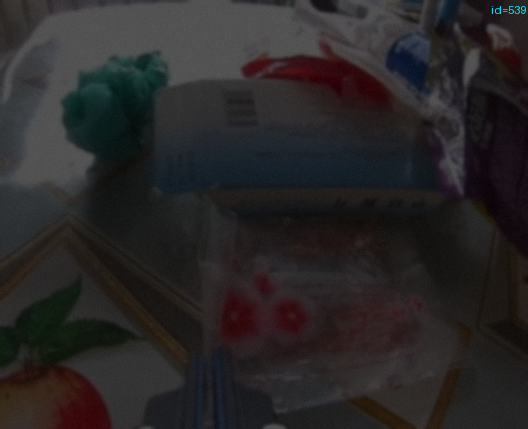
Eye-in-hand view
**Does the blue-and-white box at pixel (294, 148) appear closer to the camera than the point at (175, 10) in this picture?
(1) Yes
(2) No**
(1)

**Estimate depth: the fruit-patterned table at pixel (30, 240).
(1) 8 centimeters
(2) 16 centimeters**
(2)

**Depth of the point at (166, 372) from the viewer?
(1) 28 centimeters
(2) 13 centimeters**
(2)

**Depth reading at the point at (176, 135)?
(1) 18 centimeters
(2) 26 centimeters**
(1)

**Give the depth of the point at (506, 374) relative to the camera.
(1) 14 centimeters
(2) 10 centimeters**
(1)

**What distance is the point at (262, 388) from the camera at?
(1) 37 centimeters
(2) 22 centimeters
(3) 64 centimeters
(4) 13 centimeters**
(4)

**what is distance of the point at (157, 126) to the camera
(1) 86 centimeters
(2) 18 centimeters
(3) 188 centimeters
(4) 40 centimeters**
(2)

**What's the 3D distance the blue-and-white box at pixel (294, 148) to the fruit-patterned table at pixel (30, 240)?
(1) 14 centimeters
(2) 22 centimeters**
(1)

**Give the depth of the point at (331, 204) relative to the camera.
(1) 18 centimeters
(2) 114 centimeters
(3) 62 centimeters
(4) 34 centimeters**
(1)

